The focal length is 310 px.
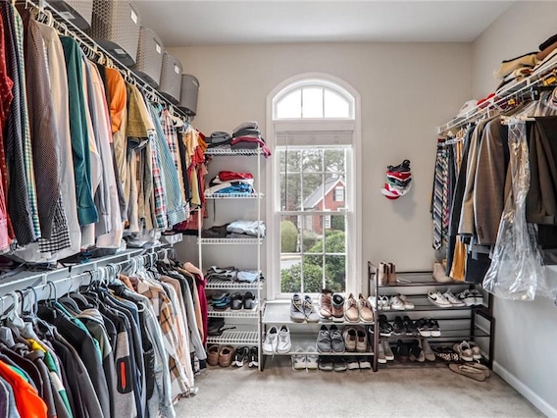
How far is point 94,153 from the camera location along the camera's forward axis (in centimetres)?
109

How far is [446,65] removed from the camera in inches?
104

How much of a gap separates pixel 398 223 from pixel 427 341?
990 mm

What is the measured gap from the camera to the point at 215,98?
2.75 m

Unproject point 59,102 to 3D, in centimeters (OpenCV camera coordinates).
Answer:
(-71, -35, 103)

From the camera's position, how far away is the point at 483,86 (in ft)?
8.05

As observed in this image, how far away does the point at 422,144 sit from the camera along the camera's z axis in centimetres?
266

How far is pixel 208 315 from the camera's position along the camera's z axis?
2424mm

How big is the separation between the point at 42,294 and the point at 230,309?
1290mm

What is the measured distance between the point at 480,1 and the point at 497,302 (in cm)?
219

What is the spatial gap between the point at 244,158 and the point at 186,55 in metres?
1.05

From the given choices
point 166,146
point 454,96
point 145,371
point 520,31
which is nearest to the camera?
point 145,371

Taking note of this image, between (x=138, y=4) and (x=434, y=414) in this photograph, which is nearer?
(x=434, y=414)

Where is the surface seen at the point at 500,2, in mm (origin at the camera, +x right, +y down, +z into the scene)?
(1573, -1460, 2137)

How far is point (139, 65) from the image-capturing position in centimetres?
187

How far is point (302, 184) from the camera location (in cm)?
281

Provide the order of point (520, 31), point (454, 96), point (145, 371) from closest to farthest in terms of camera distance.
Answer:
point (145, 371)
point (520, 31)
point (454, 96)

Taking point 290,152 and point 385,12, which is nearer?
point 385,12

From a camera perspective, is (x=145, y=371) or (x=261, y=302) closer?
(x=145, y=371)

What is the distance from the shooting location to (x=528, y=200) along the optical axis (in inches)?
52.4

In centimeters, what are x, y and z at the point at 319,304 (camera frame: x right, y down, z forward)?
(33, 77, 249)

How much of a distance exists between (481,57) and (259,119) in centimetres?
191

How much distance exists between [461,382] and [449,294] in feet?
2.06
